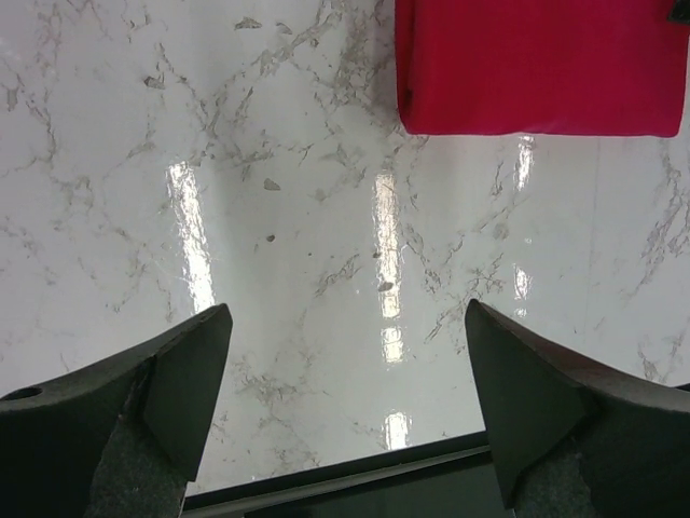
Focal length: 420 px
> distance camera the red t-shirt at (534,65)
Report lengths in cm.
24.0 centimetres
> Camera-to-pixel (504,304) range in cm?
32.2 centimetres
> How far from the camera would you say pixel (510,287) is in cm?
32.0 centimetres
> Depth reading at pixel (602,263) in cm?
33.2 centimetres
